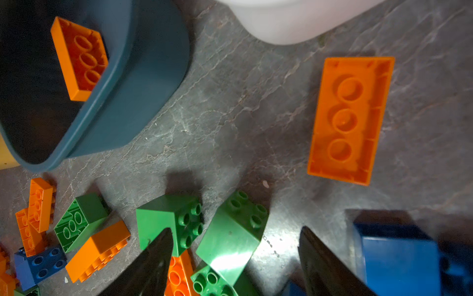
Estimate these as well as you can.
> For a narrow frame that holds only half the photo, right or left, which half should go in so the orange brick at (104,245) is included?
left
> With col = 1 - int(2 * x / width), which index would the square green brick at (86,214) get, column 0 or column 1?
column 1
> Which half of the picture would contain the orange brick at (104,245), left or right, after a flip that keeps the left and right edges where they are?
left
